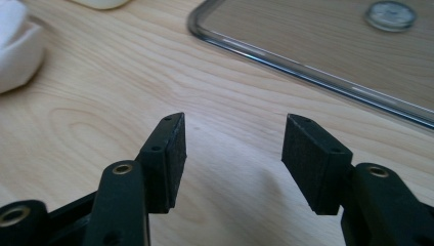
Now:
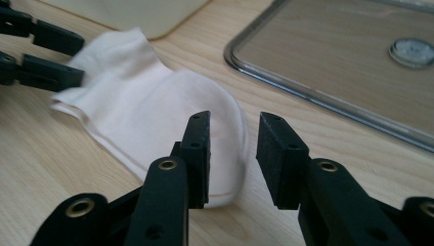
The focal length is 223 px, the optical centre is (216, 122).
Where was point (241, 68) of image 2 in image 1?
[207, 38]
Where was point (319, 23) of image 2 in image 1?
out of view
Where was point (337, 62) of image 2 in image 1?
[310, 28]
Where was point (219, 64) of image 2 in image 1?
[182, 33]
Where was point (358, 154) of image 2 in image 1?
[329, 124]
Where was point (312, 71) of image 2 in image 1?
[283, 38]
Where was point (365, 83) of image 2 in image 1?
[340, 49]
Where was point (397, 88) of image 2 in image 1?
[373, 54]
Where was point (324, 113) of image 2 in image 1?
[295, 82]
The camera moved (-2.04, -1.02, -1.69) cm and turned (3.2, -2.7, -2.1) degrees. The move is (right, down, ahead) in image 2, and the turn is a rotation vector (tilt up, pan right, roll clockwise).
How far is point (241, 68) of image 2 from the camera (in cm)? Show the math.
Same point in image 1: (207, 38)
Lens distortion: small
Corrected for the turn = (207, 38) rotated by (-3.2, 2.7, 2.1) degrees = (220, 52)
Disparity in x = 220 - 241 = -21 px
Pixels from centre = 220 - 216 = 4 px
Depth = (focal length * move right - pixels from centre * move ahead) / disparity = (223 * (-2.04) - 4 * (-1.69)) / (-21) = (-454.92 - (-6.76)) / (-21) = -448.16 / (-21) = 21.3 cm
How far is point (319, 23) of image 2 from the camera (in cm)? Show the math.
Same point in image 1: out of view, so can't triangulate
Depth by eye: about 24.1 cm
